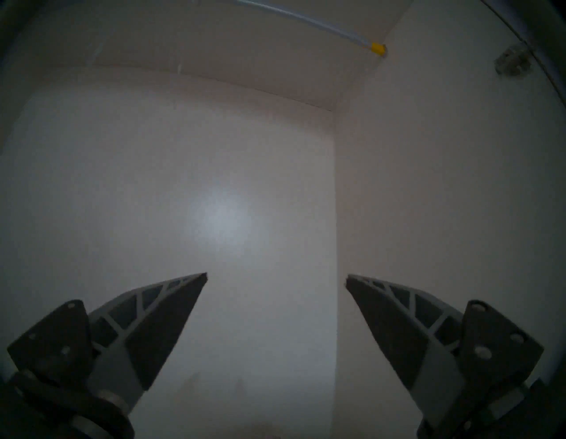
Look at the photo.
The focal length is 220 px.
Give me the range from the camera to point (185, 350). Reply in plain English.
Point (185, 350) has a depth from the camera of 39.0 cm.
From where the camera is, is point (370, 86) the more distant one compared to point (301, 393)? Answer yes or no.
yes
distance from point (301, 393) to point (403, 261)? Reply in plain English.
The distance of point (301, 393) from point (403, 261) is about 35.9 cm.
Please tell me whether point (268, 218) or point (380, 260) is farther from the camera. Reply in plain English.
Depth comparison of point (268, 218) and point (380, 260): the farther is point (268, 218).
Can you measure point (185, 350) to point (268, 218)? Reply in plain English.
Taking depth into account, point (185, 350) and point (268, 218) are 32.9 cm apart.
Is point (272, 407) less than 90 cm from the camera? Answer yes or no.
yes
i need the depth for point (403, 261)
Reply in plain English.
The depth of point (403, 261) is 34.7 cm.
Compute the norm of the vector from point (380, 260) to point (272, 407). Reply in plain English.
The estimated distance from point (272, 407) to point (380, 260) is 38.2 cm.
